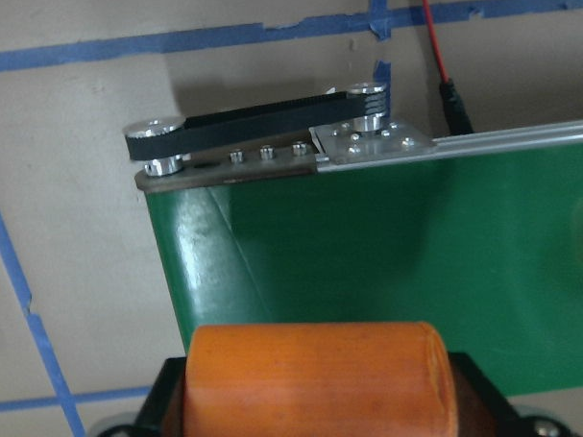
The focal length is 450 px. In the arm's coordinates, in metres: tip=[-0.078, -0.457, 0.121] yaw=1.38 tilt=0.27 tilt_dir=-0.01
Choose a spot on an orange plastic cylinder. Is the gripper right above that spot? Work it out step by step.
Orange plastic cylinder: pixel (293, 379)
Spot straight below the gripper: (298, 283)
Gap right in the image ≈ -0.009 m
Gap up in the image ≈ 0.018 m (measured parallel to the ground, though from here the point appears below the landing spot)
Image right, in the arm's axes = (cos(yaw), sin(yaw)) = (cos(1.38), sin(1.38)) = (0.190, 0.982)
Image up, in the arm's axes = (-sin(yaw), cos(yaw)) = (-0.982, 0.190)
Move = gap right × image right + gap up × image up = -0.009 × (0.190, 0.982) + 0.018 × (-0.982, 0.190) = (-0.019, -0.005) m
New position = tip + move = (-0.078, -0.457) + (-0.019, -0.005) = (-0.097, -0.462) m
Length of the move = √((-0.019)² + (-0.005)²) = 0.01965 m
Lined up (within 0.02 m)? 0.01965 < 0.02, so yes
